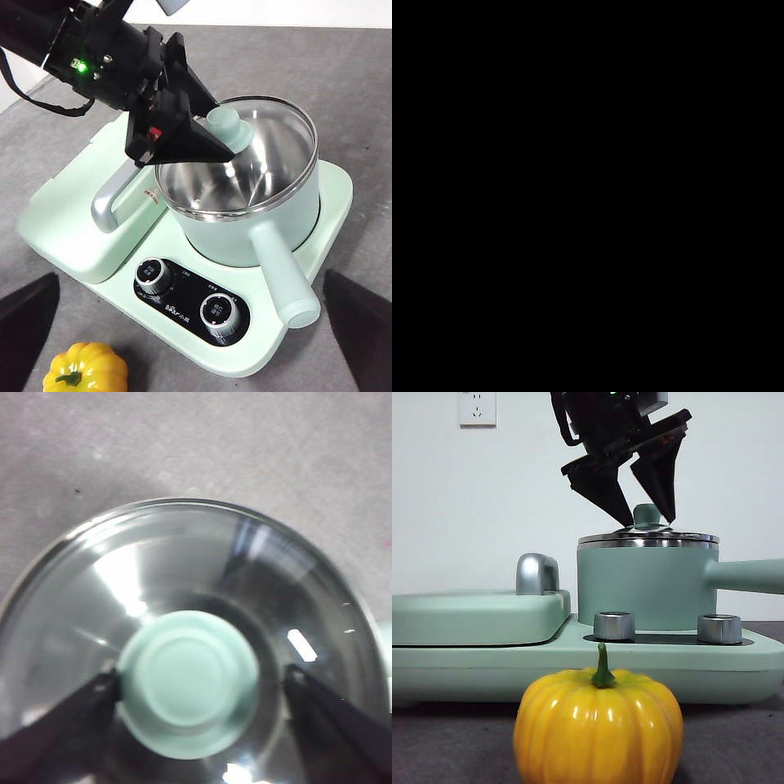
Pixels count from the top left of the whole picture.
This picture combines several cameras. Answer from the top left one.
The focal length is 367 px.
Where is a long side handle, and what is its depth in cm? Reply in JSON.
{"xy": [279, 272], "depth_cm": 28.7}
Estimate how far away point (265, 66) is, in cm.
68.0
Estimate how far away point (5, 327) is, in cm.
9.3
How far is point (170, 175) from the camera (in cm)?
36.1
